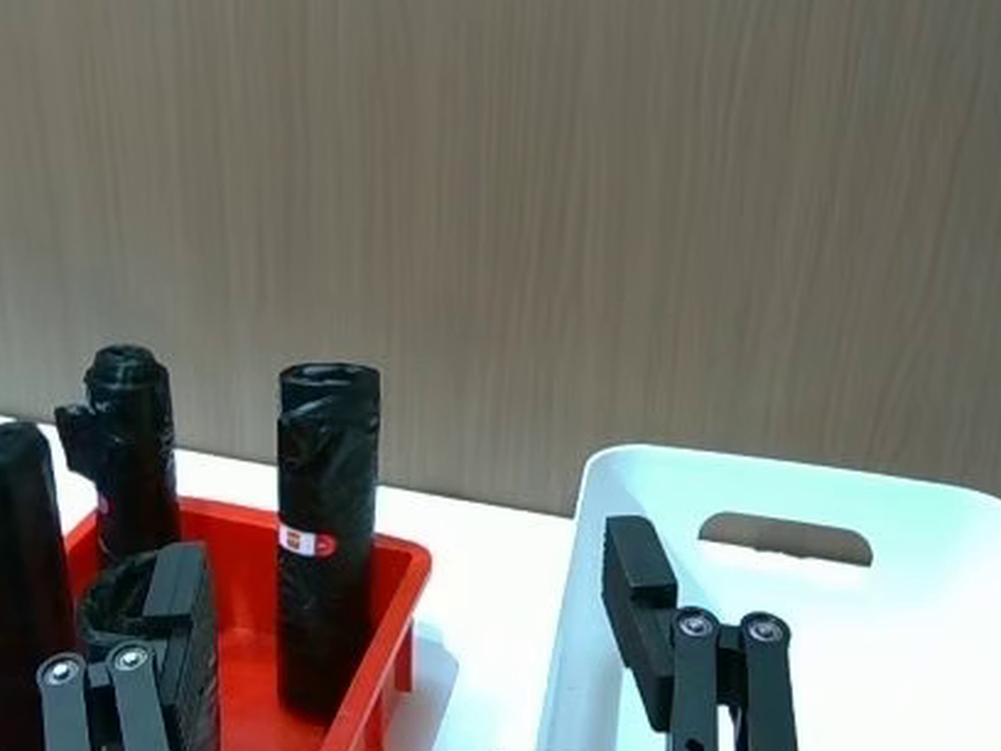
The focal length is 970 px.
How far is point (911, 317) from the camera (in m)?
0.51
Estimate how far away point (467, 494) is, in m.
0.64
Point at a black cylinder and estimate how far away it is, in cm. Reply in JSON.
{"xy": [327, 428], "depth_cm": 41.4}
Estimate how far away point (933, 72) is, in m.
0.47
